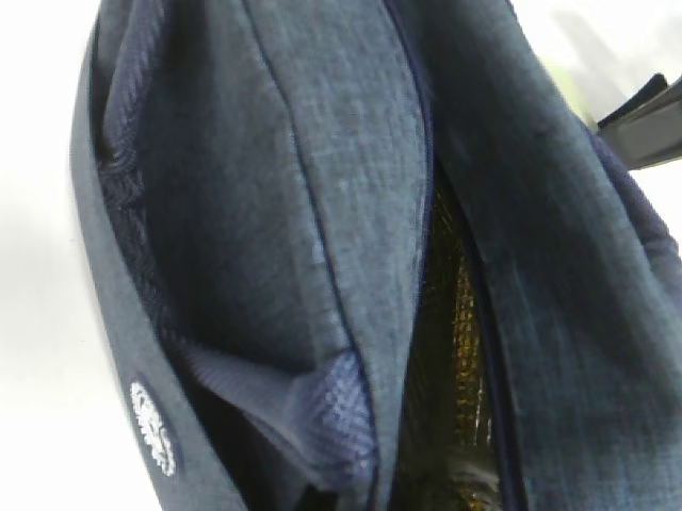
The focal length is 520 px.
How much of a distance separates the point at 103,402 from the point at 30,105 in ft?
0.555

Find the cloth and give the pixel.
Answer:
(320,213)

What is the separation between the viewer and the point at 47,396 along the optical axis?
0.865 ft

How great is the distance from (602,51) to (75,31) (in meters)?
0.394

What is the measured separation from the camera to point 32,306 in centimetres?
27.2

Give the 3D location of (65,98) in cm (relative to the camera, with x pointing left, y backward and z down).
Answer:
(15.8, -30.3, -8.0)

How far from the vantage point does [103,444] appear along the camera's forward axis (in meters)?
0.266

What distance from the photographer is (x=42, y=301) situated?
0.898 ft

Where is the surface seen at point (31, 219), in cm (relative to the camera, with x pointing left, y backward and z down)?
(16.5, -28.2, -1.0)

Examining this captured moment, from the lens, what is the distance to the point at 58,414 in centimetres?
26.3

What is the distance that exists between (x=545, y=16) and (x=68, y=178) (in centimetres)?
37.2

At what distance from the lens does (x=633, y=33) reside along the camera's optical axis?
0.448m

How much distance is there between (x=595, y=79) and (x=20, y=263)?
42.6 centimetres

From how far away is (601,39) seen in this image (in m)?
0.438

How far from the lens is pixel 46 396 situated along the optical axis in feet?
0.864
